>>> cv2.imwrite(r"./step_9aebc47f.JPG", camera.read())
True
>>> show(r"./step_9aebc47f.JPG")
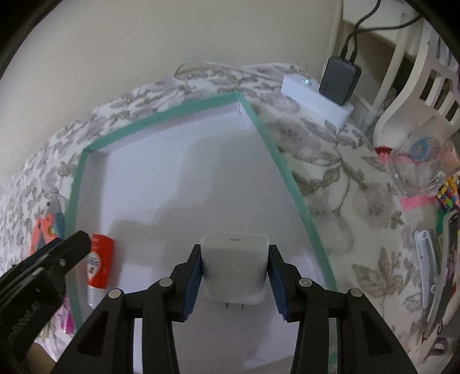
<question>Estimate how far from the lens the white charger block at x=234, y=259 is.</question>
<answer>9.8cm</answer>
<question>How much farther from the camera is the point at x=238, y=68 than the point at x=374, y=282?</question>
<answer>16.9cm</answer>
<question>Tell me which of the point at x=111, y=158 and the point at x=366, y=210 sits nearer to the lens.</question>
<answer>the point at x=366, y=210</answer>
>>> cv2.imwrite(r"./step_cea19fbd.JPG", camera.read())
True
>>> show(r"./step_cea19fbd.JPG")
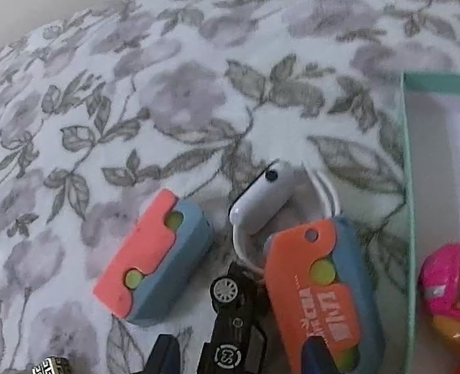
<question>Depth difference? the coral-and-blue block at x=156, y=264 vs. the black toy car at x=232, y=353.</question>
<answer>4.2cm</answer>
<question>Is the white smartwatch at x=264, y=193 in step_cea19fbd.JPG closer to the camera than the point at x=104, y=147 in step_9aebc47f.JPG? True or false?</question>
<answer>true</answer>
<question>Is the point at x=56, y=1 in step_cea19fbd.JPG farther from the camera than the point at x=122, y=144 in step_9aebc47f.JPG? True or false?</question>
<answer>true</answer>
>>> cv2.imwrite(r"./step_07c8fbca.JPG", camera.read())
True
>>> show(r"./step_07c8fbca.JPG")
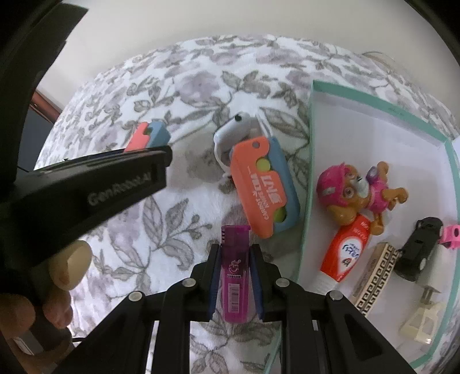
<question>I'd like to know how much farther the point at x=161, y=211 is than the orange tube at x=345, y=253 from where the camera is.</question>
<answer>6.2cm</answer>
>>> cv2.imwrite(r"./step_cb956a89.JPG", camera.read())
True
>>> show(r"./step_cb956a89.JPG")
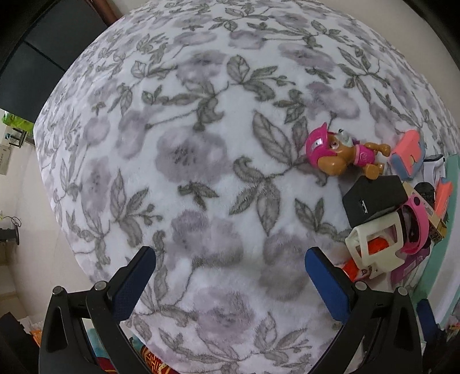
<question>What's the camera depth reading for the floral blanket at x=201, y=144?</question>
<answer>16.5cm</answer>
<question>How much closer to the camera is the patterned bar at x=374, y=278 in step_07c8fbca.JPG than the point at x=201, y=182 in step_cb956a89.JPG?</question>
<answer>6.5cm</answer>
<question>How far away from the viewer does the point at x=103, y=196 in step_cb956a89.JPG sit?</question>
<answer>17.6cm</answer>
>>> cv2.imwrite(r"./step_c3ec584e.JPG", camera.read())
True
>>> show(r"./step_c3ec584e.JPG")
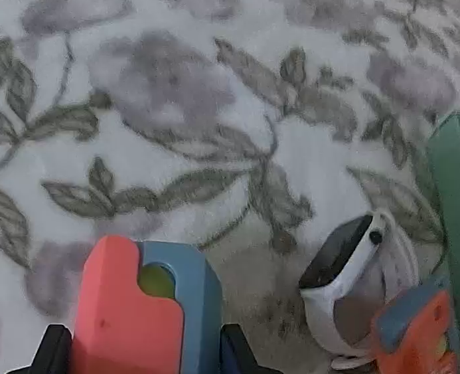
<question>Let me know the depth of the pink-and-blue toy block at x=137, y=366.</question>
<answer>10.1cm</answer>
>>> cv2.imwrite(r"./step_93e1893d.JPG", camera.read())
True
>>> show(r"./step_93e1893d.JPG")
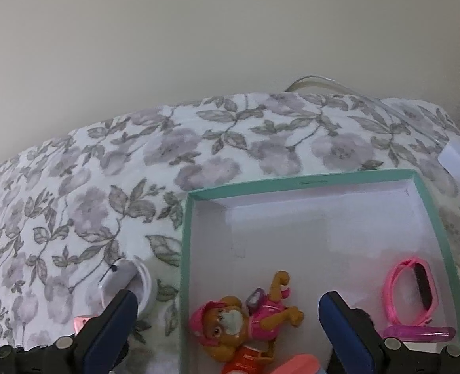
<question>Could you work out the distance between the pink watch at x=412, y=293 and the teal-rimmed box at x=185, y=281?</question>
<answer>19.7cm</answer>
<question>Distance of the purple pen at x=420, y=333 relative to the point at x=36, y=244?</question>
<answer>43.9cm</answer>
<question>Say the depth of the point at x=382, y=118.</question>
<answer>29.0cm</answer>
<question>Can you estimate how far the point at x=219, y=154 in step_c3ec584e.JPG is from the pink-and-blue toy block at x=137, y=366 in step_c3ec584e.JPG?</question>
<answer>11.0cm</answer>
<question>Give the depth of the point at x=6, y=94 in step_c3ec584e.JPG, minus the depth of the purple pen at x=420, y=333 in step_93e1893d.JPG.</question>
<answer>7.5cm</answer>
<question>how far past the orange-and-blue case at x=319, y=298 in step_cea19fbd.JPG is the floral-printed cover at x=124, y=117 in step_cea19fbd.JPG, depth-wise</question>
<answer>14.0cm</answer>
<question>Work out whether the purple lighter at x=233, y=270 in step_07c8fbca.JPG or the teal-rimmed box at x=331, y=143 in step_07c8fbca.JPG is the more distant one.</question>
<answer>the teal-rimmed box</answer>
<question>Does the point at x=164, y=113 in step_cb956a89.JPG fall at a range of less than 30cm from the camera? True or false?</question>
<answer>true</answer>
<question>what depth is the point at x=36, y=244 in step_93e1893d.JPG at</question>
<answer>25.6cm</answer>
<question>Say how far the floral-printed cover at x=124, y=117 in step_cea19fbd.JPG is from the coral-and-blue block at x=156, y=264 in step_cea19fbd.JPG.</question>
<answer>14.1cm</answer>
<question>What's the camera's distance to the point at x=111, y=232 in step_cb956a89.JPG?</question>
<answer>17.0cm</answer>
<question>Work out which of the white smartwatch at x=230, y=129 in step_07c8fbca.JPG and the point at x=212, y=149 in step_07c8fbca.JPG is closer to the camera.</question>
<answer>the white smartwatch at x=230, y=129 in step_07c8fbca.JPG</answer>
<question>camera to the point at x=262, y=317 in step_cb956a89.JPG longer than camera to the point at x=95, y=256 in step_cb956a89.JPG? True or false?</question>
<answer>false</answer>
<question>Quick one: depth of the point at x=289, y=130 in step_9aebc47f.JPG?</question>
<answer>20.4cm</answer>
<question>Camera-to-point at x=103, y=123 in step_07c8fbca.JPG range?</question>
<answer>24.0cm</answer>
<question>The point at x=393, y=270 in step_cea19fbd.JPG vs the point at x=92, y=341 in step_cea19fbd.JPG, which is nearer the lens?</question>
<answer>the point at x=393, y=270 in step_cea19fbd.JPG</answer>
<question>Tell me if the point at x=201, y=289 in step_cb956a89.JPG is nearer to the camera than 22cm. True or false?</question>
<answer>true</answer>
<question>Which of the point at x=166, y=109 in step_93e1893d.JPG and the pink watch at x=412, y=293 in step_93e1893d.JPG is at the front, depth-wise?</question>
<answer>the pink watch at x=412, y=293 in step_93e1893d.JPG</answer>
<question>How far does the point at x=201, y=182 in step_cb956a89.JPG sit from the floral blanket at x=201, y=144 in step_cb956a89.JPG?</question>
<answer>3.8cm</answer>
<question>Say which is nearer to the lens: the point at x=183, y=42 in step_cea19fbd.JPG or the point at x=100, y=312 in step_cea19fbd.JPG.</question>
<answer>the point at x=100, y=312 in step_cea19fbd.JPG</answer>
